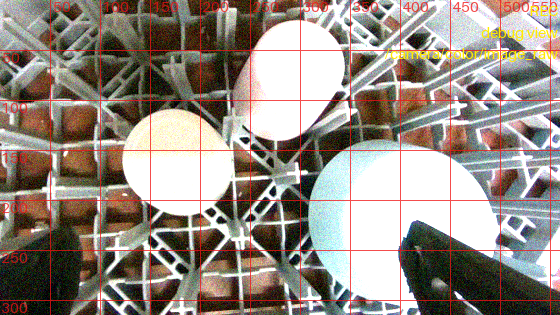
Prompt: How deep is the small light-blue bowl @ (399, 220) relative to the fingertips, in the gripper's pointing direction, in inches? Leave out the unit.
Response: 3.4

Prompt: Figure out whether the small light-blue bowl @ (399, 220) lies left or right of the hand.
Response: right

